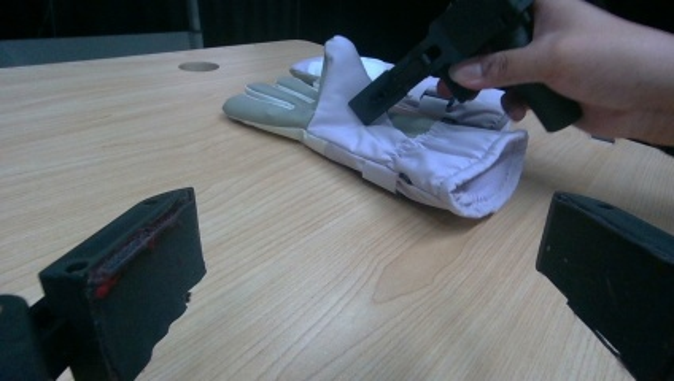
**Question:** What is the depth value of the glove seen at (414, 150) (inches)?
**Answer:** The glove seen at (414, 150) sits about 8.8 inches away.

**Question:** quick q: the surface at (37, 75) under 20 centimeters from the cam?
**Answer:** No

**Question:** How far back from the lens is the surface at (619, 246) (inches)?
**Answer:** Maybe 2.7 inches.

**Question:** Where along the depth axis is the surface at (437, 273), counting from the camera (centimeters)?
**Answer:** Close to 18.0 centimeters.

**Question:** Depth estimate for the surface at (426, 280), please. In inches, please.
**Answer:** Approximately 6.9 inches.

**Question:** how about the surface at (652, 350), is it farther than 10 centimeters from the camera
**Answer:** No

